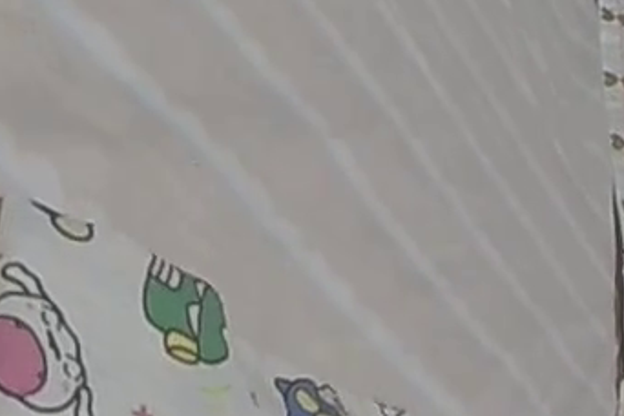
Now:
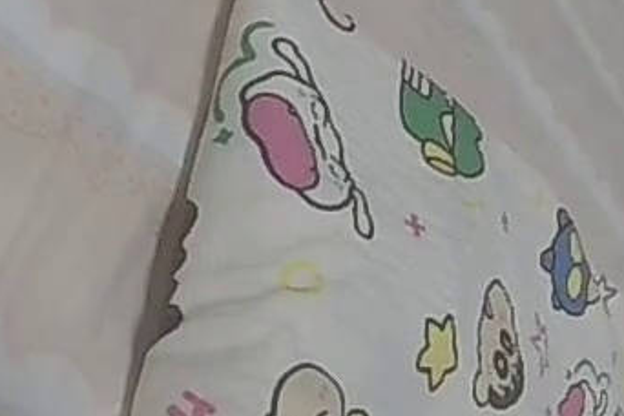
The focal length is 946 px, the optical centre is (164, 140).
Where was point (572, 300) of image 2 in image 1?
out of view
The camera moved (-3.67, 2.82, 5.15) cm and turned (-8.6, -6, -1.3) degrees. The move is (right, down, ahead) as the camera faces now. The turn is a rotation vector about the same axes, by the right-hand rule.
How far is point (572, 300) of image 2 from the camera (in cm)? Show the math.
Match in image 1: out of view, so can't triangulate
Depth ≈ 36.7 cm
